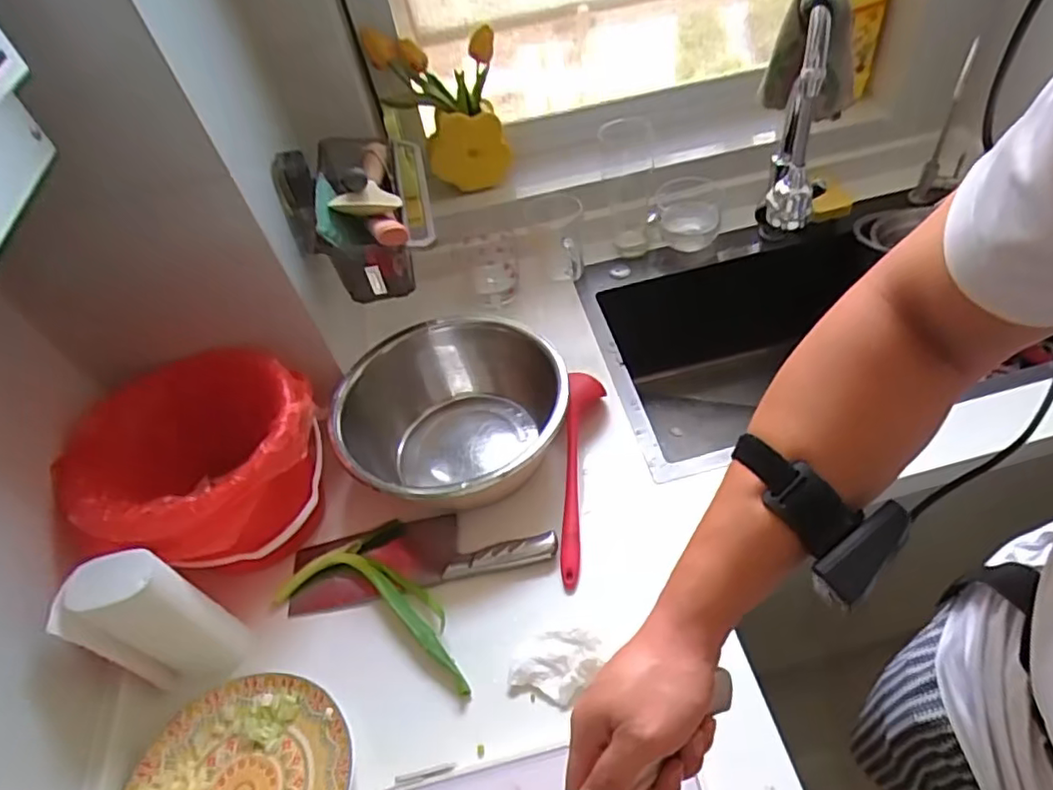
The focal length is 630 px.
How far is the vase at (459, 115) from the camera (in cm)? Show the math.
Edges: (482, 23), (481, 191)
Physical size ~ 26.1 cm
Apparent size = sqrt((482 - 481)**2 + (191 - 23)**2) = 168 px
Depth = focal length * physical size / apparent size = 630 * 26.1 / 168 = 97.9 cm
